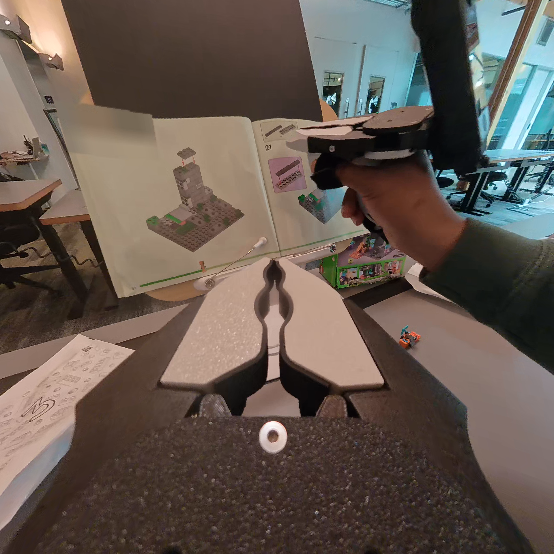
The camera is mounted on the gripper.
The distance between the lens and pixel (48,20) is 3.824m.
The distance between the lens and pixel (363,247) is 0.527m.
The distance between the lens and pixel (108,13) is 0.228m.
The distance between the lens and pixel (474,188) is 3.311m.
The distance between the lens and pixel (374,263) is 0.554m.
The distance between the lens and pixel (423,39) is 0.151m.
